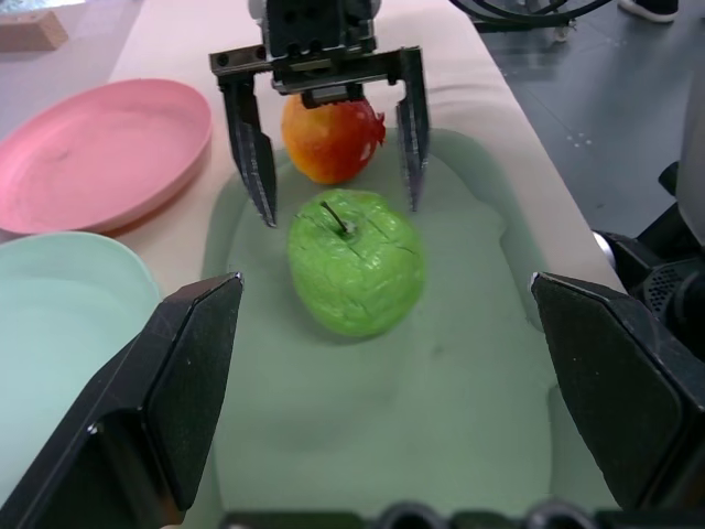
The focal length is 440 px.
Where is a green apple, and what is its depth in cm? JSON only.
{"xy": [355, 262], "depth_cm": 19.4}
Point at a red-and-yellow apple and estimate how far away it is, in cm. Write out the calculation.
Position in the image: (331, 138)
Edges: (282, 138), (380, 144)
Apparent size = √((380 − 282)² + (144 − 138)²) = 98 px
Physical size ≈ 6.6 cm
Distance = focal length × physical size / apparent size = 440 × 6.6 / 98 = 29.6 cm
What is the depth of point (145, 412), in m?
0.059
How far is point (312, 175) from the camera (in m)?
0.300
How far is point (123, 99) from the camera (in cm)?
41.0
